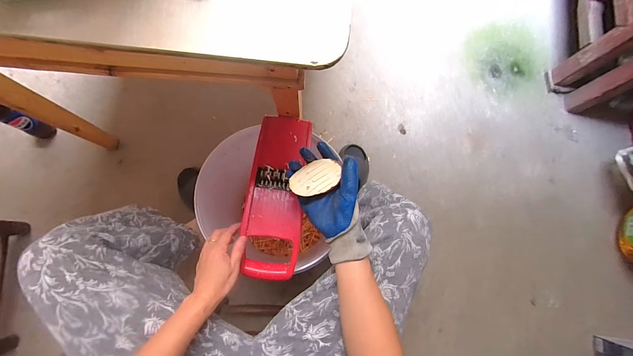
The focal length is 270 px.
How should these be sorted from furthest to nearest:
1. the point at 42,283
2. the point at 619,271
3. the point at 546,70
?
the point at 546,70 → the point at 619,271 → the point at 42,283

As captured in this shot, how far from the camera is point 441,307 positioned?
2.744 ft

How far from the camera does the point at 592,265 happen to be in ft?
2.769

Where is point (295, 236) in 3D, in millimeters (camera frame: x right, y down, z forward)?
(-38, 106, 493)

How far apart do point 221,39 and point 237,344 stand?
431 mm

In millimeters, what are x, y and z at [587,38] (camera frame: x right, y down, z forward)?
(834, -428, 845)

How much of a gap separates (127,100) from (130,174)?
255mm

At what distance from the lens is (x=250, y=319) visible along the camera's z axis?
2.413 ft

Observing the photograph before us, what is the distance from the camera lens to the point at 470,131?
0.938 m

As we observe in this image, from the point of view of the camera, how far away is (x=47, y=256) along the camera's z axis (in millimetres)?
414

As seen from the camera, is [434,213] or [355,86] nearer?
[434,213]

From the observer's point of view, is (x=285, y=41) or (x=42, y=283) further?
(x=42, y=283)

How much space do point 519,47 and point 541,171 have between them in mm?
455

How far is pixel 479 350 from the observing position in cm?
82.7

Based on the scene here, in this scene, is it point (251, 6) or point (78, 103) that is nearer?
point (251, 6)

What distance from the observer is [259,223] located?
0.494 metres

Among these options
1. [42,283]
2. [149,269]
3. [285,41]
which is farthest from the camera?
[149,269]

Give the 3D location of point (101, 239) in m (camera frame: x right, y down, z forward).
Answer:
(-0.376, 0.108, 0.481)

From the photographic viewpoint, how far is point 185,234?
681 millimetres

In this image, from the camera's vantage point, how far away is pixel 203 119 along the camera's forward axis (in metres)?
0.912

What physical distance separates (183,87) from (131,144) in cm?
25.1

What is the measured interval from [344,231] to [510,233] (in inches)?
28.33

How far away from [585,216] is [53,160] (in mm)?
1682
